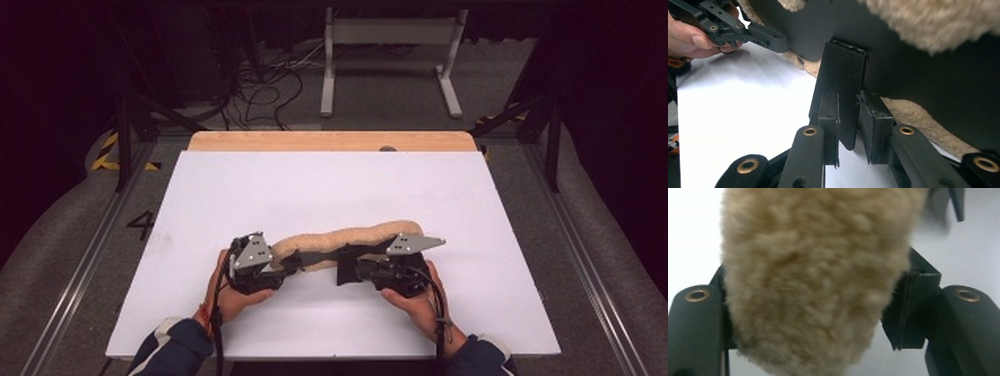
Taking depth into account, what's the distance between point (966, 255) and point (984, 297)? Answer in inches. No need to be exact.
Answer:
4 inches
Estimate the distance between the camera and point (953, 329). Answer in inches. No need to be exact.
Answer:
3 inches
How far away from the viewer does point (740, 301) sit? Answer in inches. No need to be exact.
Answer:
3 inches
